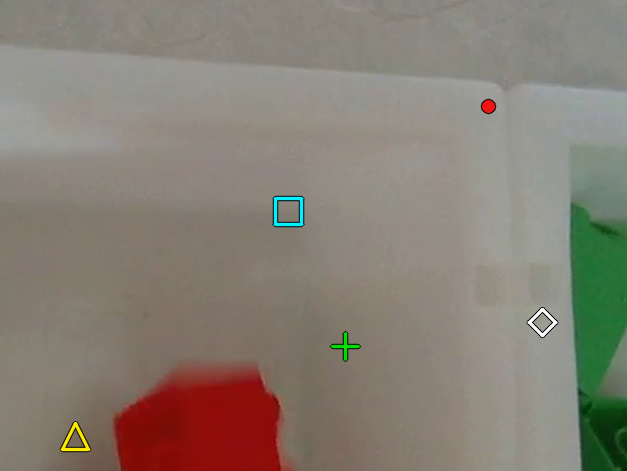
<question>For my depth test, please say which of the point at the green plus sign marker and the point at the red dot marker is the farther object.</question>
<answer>point at the green plus sign marker</answer>
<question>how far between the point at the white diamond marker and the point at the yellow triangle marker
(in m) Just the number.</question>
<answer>0.111</answer>
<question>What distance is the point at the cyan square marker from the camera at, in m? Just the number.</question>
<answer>0.176</answer>
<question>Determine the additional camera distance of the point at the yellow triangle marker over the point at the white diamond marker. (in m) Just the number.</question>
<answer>0.040</answer>
